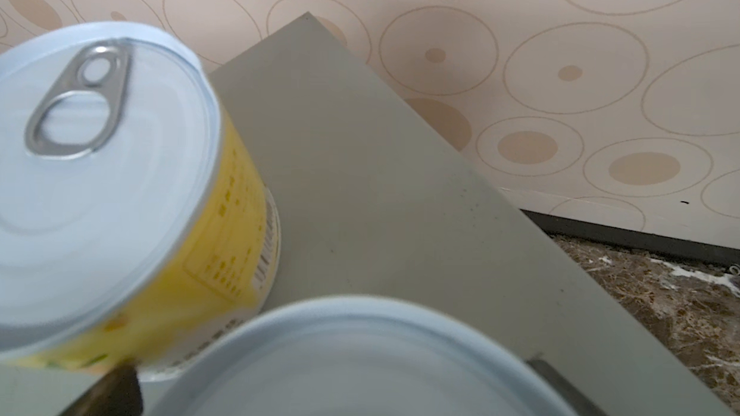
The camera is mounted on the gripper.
(1) Is the gripper lined up with the yellow can to within 26 millimetres? Answer yes or no.
Solution: No.
